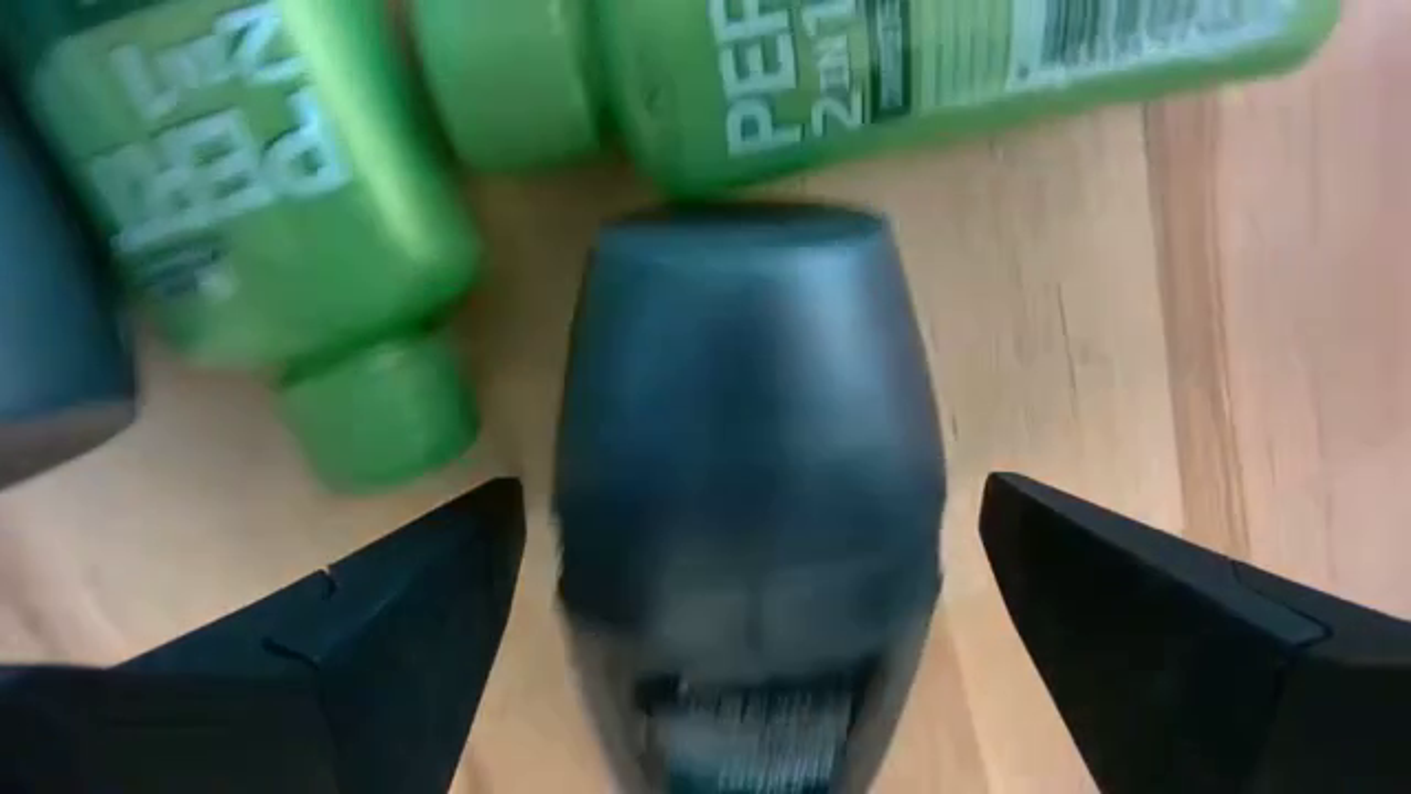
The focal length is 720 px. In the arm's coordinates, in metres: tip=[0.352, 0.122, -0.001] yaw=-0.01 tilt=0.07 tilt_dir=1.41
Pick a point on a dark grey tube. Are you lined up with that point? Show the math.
Dark grey tube: pixel (750, 442)
Where the gripper would land: (774, 520)
Offset right in the picture: about -0.006 m
Offset up in the picture: about 0.023 m
Picture right, in the arm's axes = (cos(yaw), sin(yaw)) = (cos(-0.01), sin(-0.01)) = (1.000, -0.010)
Picture up, in the arm's axes = (-sin(yaw), cos(yaw)) = (0.010, 1.000)
Move = offset right * picture right + offset up * picture up = -0.006 * (1.000, -0.010) + 0.023 * (0.010, 1.000) = (-0.006, 0.023) m
New position = tip + move = (0.352, 0.122) + (-0.006, 0.023) = (0.346, 0.145) m
Length of the move = sqrt((-0.006)^2 + 0.023^2) = 0.024 m
Lined up (within 0.02 m)? 0.024 >= 0.02, so no
